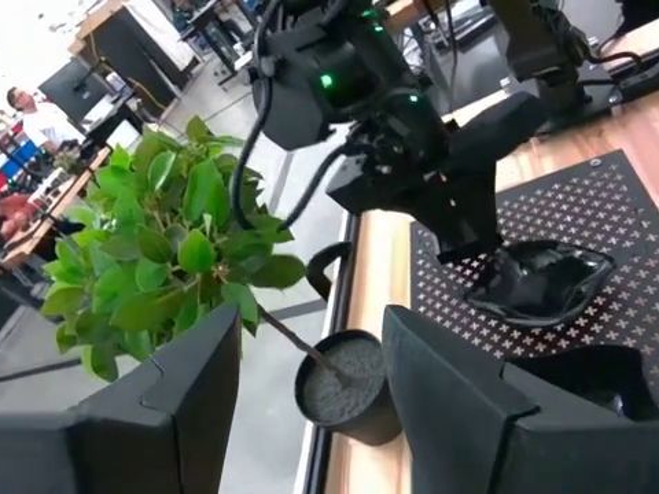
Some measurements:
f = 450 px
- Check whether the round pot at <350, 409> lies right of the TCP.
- yes
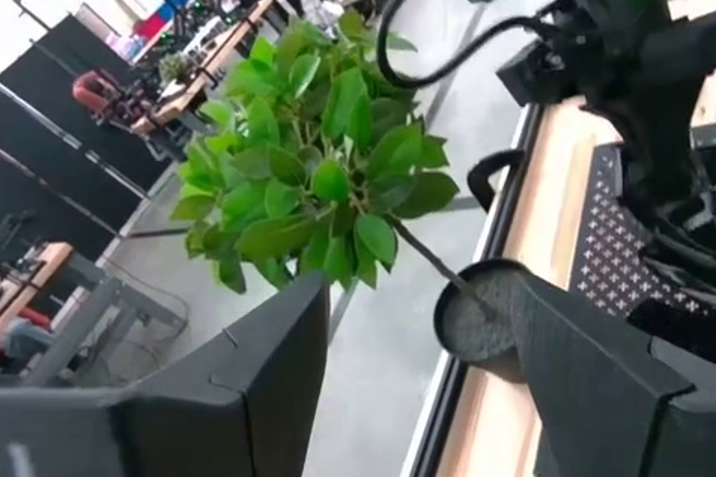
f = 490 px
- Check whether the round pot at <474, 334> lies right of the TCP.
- yes
